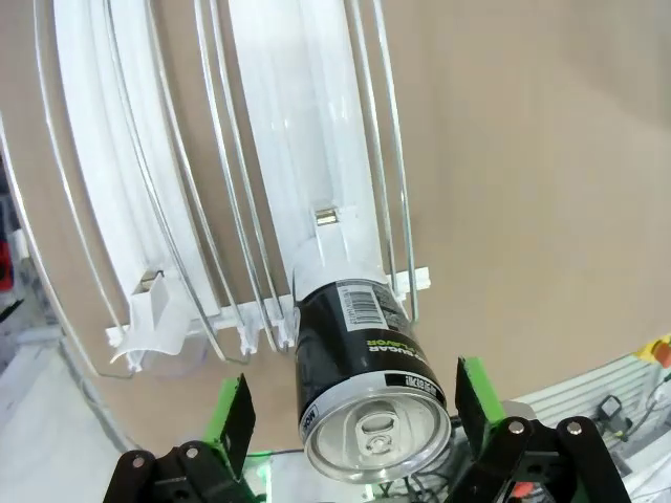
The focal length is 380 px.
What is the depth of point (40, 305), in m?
1.198
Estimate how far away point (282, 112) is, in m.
0.209
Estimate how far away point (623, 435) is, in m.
0.667
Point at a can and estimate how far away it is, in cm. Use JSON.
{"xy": [373, 424], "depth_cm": 12.4}
